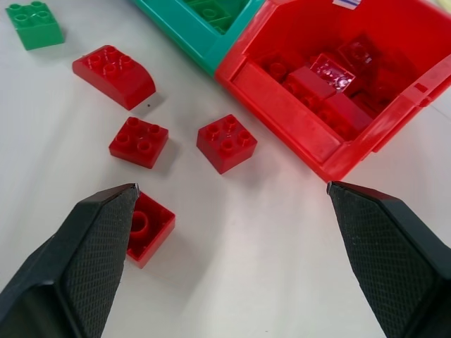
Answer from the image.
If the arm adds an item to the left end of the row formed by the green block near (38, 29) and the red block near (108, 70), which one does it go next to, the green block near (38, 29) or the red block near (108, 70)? the green block
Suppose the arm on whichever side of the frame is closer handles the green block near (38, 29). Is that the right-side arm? no
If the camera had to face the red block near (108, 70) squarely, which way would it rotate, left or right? left
